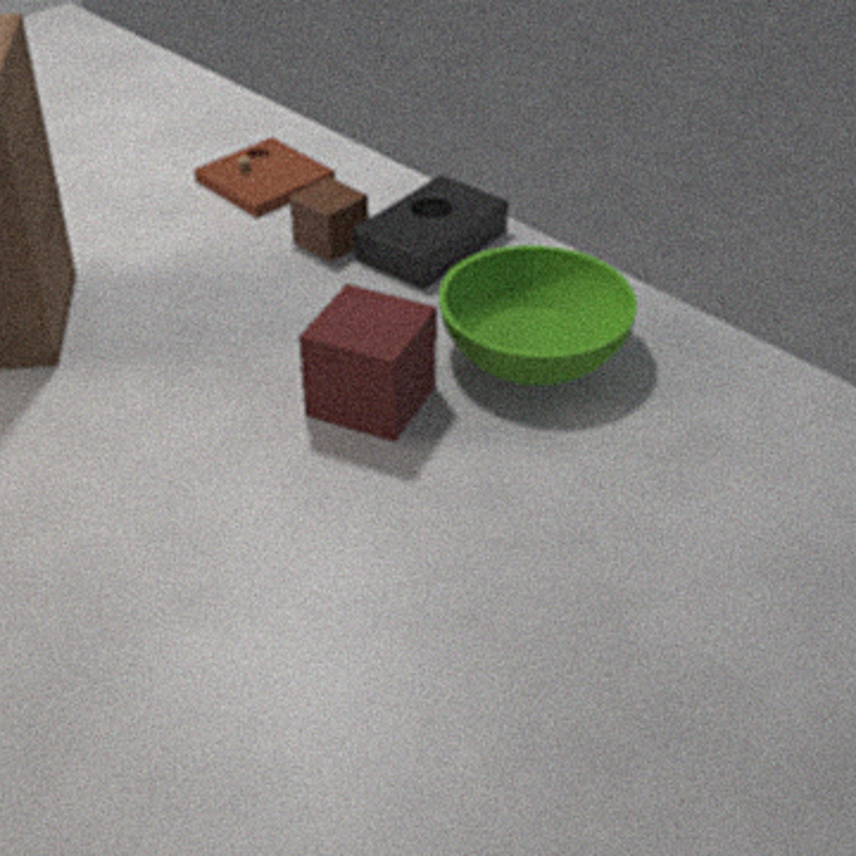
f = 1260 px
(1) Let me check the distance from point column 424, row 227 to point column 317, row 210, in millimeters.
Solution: 62 millimetres.
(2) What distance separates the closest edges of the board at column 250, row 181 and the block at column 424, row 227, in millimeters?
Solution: 69 millimetres.
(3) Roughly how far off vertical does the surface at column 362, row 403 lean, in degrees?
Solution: 0°.
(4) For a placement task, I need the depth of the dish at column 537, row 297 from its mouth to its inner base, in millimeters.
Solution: 29 millimetres.
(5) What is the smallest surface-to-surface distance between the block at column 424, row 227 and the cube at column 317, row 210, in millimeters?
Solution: 5 millimetres.
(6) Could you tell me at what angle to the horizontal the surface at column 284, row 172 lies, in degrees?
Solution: 0°.
